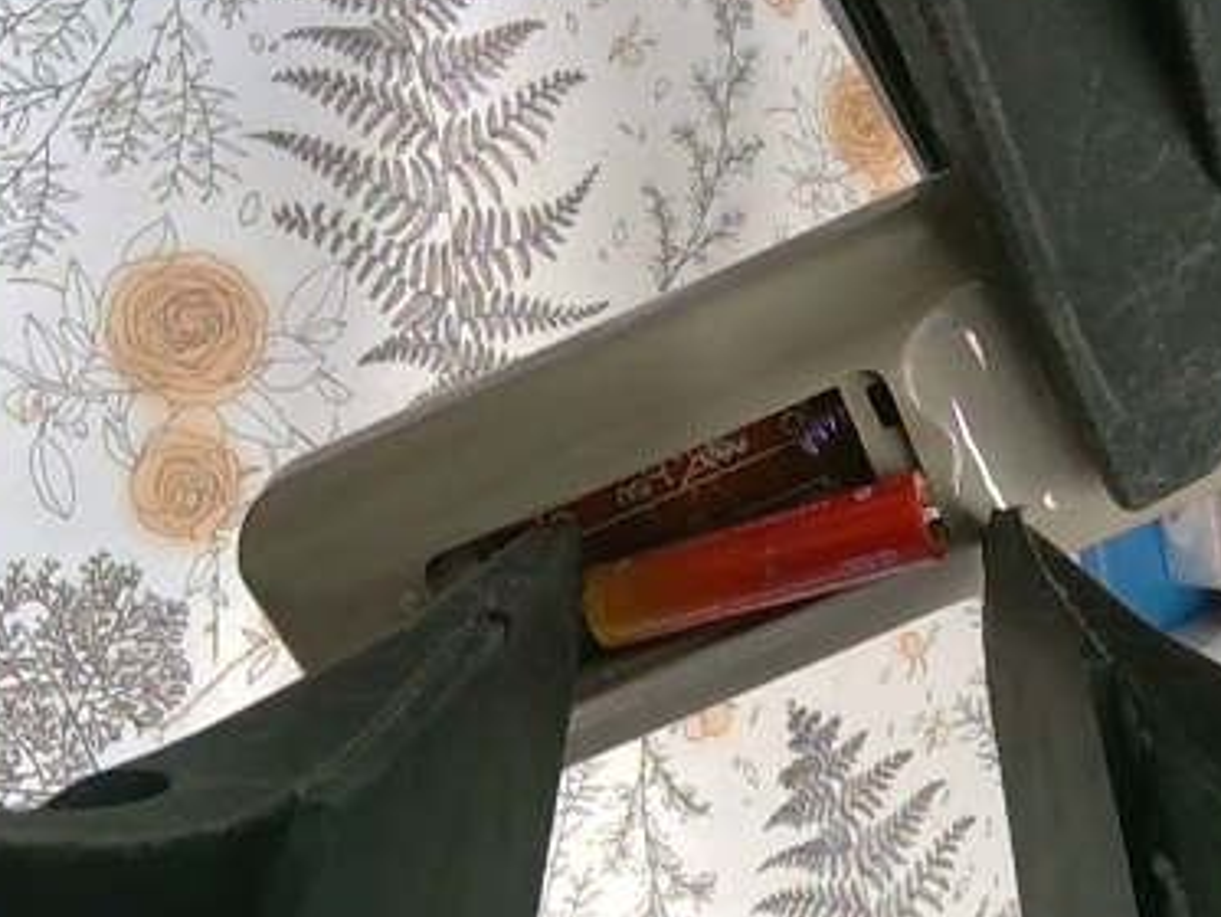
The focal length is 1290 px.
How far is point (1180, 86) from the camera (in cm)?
12.3
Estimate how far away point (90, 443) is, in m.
0.317
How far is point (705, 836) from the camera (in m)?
0.397
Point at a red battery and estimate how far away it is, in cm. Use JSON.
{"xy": [839, 542], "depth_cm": 14.1}
